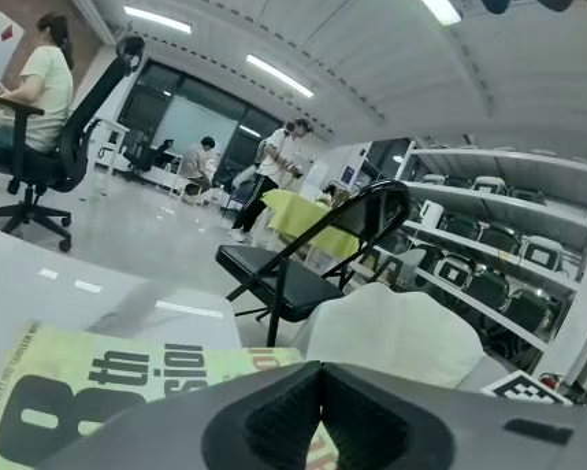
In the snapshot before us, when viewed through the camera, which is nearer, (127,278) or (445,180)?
(127,278)

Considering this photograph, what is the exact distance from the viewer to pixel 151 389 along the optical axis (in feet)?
0.36

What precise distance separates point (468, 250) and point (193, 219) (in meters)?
3.24

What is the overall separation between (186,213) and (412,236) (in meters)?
3.08

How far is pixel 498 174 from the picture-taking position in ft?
4.81

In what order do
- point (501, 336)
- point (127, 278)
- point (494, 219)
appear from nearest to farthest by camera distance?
point (127, 278) → point (501, 336) → point (494, 219)

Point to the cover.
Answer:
(88, 391)

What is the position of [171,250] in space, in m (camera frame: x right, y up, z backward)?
(-0.982, -0.102, -1.575)

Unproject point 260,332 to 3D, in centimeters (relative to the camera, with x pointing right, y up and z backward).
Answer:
(-17.6, -49.2, -98.8)

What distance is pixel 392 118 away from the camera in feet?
10.84

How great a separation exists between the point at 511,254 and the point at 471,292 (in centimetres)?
42.0

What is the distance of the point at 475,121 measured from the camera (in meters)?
1.95

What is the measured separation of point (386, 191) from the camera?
0.45m

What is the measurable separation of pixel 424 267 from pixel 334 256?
0.94 m

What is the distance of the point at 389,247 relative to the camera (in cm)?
211.3

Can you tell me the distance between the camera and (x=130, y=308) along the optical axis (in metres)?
0.21

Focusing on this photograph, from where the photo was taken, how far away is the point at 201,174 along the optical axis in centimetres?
358.6

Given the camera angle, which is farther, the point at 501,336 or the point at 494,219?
the point at 494,219
